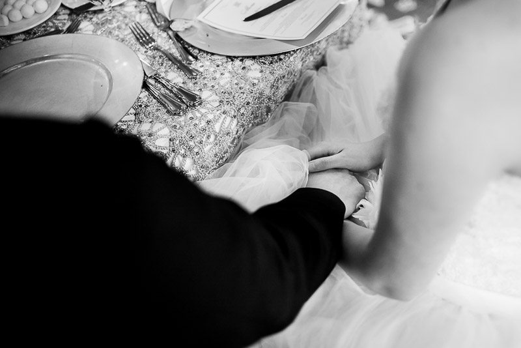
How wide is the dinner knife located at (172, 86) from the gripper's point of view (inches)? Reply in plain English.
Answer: roughly 0.8 in
